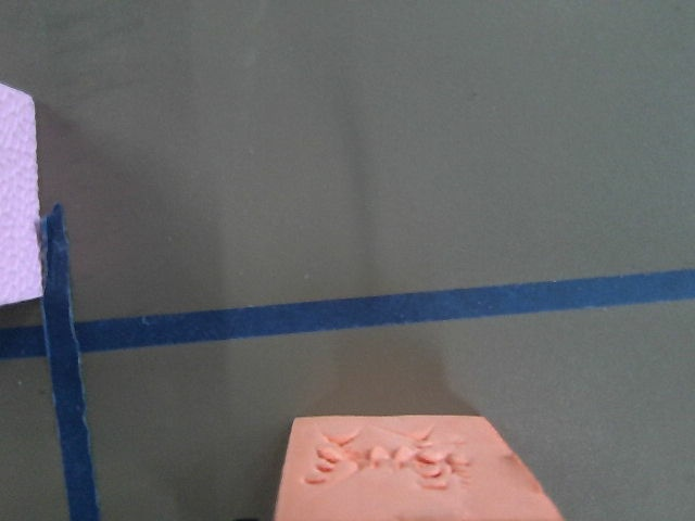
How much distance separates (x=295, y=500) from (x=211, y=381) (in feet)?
0.183

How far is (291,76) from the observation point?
6.08 inches

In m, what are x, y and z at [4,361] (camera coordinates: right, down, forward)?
(-0.106, 0.031, 0.156)

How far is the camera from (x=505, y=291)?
16.2cm

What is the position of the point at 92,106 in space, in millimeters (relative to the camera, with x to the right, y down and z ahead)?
(-77, -47, 152)

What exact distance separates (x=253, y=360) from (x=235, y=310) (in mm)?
17

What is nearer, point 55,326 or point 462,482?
point 462,482

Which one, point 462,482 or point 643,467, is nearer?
point 462,482

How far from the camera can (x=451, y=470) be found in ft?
0.419

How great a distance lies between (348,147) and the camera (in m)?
0.157

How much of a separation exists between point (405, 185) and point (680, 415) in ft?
0.395

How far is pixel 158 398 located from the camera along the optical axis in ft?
0.521

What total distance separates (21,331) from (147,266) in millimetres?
44

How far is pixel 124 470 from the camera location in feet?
0.524

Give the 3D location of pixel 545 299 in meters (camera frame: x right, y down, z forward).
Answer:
(0.064, 0.012, 0.163)

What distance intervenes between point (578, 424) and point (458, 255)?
7.0 cm

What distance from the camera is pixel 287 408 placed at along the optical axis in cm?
16.1

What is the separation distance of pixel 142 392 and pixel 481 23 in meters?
0.156

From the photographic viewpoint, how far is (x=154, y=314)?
0.516 feet

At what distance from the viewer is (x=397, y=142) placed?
0.157 m

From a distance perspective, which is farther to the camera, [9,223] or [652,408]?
[652,408]
